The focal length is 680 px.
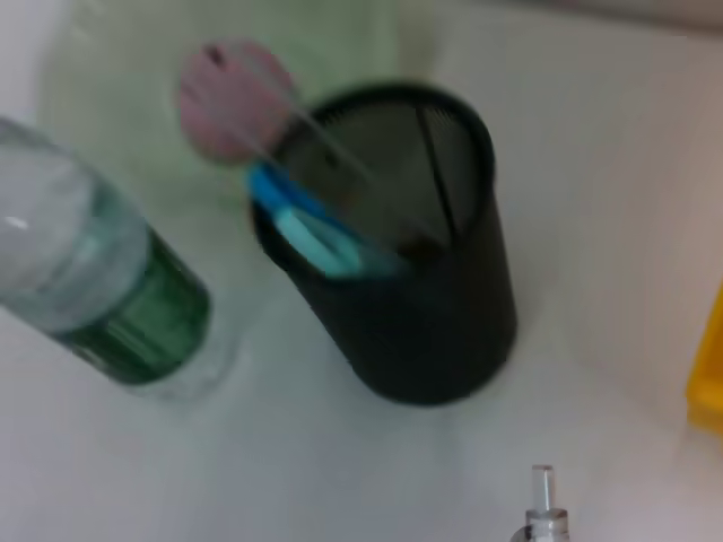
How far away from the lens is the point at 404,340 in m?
0.247

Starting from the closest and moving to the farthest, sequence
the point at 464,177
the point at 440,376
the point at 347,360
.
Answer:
the point at 464,177, the point at 440,376, the point at 347,360

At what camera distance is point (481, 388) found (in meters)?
0.290

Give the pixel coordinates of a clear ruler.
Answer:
(330, 150)

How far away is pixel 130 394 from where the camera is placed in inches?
13.13

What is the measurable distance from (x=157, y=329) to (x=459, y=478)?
138 mm

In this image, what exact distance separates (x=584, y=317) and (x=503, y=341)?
3.8cm

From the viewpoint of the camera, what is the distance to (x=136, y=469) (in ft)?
1.030

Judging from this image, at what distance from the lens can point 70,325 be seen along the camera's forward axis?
25.2cm

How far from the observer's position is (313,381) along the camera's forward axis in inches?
12.28

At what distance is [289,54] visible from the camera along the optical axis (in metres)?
0.413

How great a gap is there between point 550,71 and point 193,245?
0.684ft

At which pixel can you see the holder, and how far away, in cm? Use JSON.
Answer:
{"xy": [420, 283], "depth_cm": 21.6}

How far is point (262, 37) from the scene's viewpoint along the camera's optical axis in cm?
42.3

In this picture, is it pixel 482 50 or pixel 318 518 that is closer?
pixel 318 518

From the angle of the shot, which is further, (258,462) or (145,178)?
(145,178)

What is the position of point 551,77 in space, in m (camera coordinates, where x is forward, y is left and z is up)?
(0.354, -0.094, 0.100)

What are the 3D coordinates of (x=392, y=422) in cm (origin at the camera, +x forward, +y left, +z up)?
(29.3, -1.0, -6.5)

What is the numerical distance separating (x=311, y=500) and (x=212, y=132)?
19.7cm
